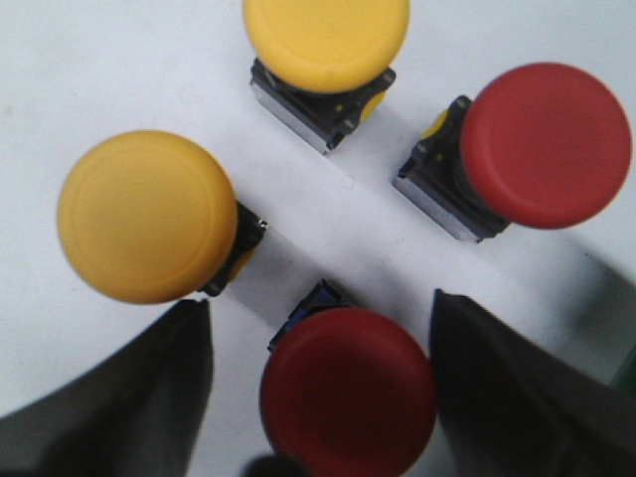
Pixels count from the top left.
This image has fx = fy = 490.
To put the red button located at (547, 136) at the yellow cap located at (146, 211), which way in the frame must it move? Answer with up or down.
down
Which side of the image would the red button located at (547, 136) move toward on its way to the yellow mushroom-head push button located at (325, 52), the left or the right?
left
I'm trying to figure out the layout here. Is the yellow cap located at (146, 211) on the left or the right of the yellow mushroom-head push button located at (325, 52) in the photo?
left
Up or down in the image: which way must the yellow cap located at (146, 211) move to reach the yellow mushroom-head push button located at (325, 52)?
up
